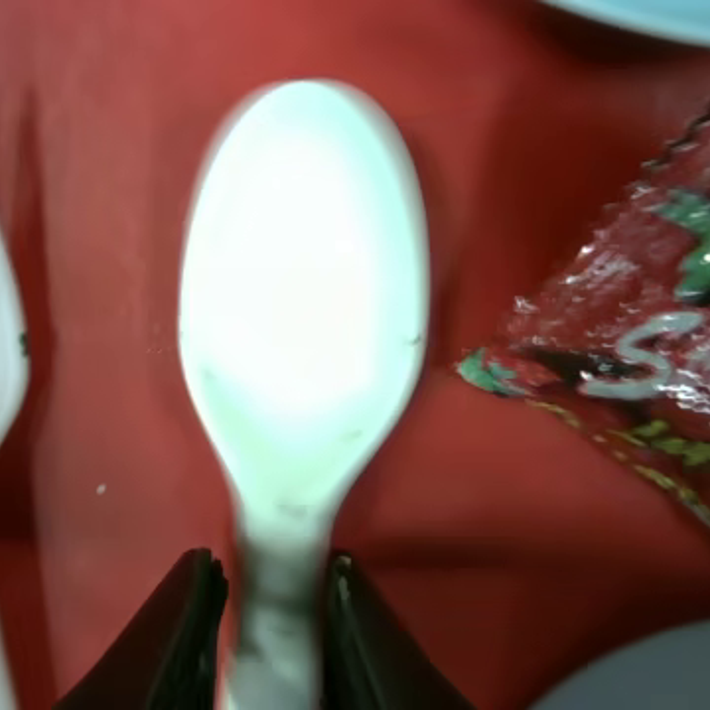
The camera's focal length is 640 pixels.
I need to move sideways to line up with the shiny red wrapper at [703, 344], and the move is 0.057 m to the right.
